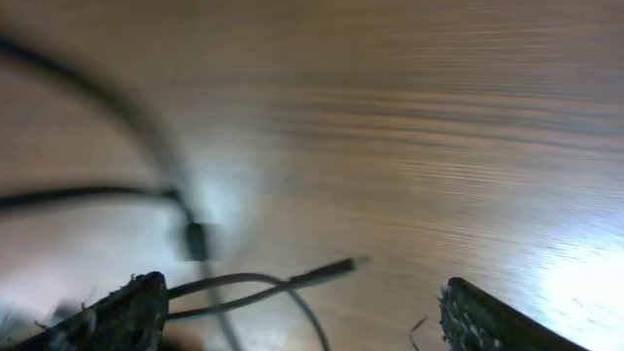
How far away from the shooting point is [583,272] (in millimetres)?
221

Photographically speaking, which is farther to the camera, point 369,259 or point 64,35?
point 64,35

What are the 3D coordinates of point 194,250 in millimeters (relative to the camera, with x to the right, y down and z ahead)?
(-134, 86, 363)

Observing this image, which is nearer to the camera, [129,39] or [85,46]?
[129,39]

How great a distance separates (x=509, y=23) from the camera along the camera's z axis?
18.8 centimetres

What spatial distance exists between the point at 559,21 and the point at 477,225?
0.137 m

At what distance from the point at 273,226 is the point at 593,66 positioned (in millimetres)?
259

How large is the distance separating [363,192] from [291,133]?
7.7 centimetres

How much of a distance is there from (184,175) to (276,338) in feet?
0.689

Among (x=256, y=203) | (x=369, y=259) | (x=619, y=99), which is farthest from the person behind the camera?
(x=256, y=203)

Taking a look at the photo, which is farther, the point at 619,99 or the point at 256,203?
the point at 256,203

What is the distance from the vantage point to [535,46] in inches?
7.39

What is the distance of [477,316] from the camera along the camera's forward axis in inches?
3.01

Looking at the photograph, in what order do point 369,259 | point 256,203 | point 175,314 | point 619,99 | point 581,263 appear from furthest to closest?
point 175,314, point 256,203, point 369,259, point 581,263, point 619,99

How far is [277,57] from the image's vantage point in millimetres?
248

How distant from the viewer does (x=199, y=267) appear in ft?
1.216

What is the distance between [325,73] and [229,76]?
8.5 centimetres

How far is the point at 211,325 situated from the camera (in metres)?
0.402

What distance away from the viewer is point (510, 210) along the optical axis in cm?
22.4

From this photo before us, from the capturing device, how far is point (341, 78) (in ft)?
0.773

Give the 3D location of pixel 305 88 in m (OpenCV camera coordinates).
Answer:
(-0.005, -0.068, 0.248)

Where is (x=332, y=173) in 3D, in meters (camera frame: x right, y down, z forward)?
(0.017, -0.002, 0.265)

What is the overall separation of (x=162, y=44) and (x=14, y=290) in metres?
0.627
